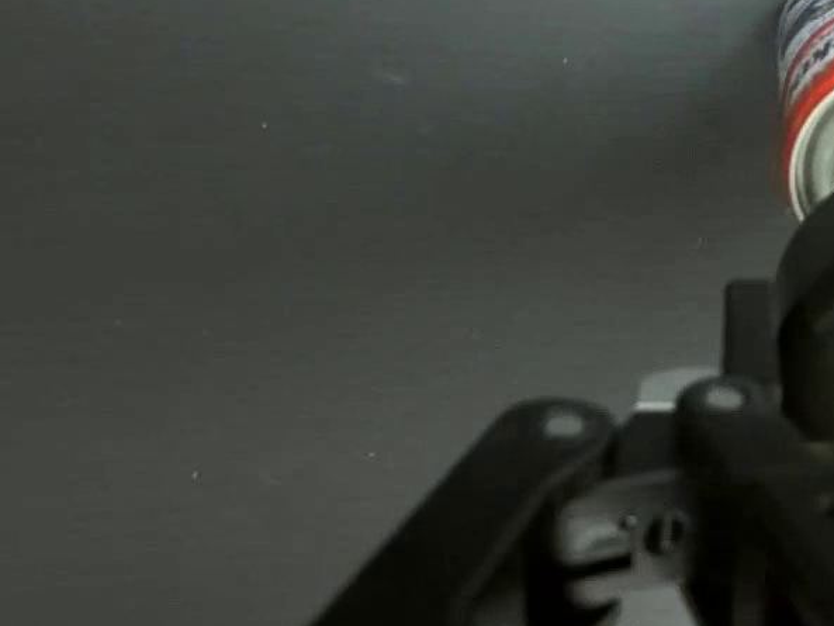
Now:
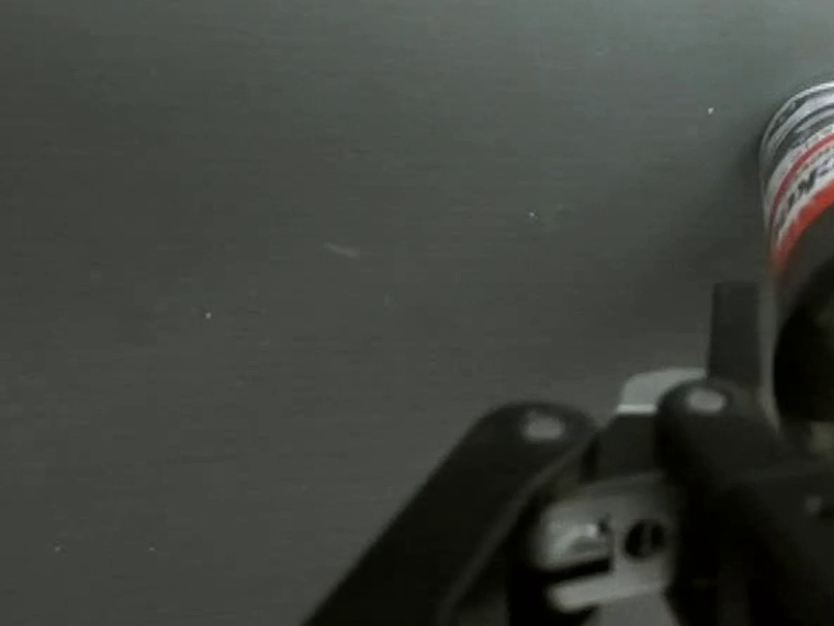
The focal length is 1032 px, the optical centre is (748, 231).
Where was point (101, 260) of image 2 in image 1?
[165, 64]
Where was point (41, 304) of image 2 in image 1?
[107, 99]
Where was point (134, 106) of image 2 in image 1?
out of view
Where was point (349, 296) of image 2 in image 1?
[390, 118]
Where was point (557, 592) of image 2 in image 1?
on the gripper
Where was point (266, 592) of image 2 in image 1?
[298, 378]
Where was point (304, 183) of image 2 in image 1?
[355, 10]
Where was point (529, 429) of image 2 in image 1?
on the gripper
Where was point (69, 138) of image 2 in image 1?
out of view
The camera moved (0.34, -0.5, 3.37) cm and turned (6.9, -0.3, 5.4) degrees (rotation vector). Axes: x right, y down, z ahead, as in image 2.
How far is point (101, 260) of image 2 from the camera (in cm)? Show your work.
Same point in image 1: (165, 64)
Lens distortion: small
Without the rotation = (165, 64) rotated by (-6.9, 0.3, -5.4) degrees = (170, 244)
Disparity in x = 170 − 101 = 69 px
Pixels from centre = 170 − 748 = -578 px
Depth = (focal length × move right − pixels from centre × move ahead) / disparity = (1032 × 0.34 − (-578) × 3.37) / 69 = (350.88 − (-1947.86)) / 69 = 2298.74 / 69 = 33.3 cm
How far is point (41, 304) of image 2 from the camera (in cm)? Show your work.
Same point in image 1: (107, 99)
Lens distortion: small
Without the rotation = (107, 99) rotated by (-6.9, 0.3, -5.4) degrees = (114, 284)
Disparity in x = 114 − 41 = 73 px
Pixels from centre = 114 − 748 = -634 px
Depth = (focal length × move right − pixels from centre × move ahead) / disparity = (1032 × 0.34 − (-634) × 3.37) / 73 = (350.88 − (-2136.58)) / 73 = 2487.46 / 73 = 34.1 cm
